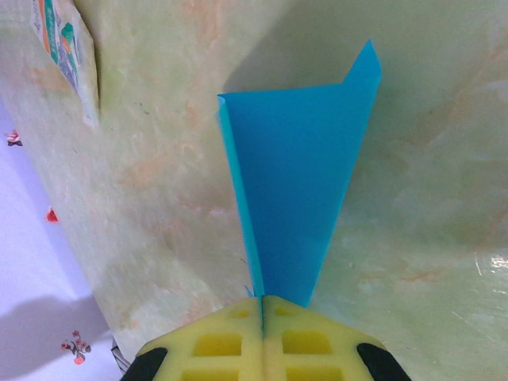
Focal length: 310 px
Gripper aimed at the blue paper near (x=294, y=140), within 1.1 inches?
No
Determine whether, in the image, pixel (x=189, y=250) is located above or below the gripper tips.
Above
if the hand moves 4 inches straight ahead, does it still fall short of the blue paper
No
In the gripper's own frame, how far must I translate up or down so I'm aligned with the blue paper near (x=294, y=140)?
1.6 inches up
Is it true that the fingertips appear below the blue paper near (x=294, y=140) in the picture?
Yes
